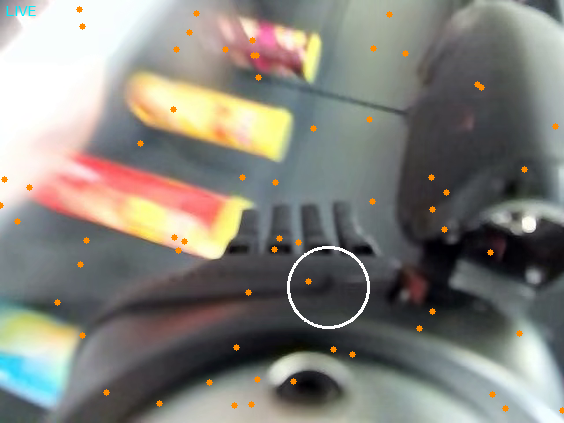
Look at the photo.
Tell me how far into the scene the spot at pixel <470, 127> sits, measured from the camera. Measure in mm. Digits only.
89
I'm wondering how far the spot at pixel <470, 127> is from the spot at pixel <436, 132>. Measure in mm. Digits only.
11
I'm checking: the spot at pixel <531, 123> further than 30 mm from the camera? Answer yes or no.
Yes
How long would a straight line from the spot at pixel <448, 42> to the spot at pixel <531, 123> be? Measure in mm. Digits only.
103
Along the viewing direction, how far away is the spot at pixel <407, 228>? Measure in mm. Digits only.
87
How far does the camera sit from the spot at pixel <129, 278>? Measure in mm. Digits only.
395
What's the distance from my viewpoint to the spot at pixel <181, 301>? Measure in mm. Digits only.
58
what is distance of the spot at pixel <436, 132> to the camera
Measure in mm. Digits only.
98
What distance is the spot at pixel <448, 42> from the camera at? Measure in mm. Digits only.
153
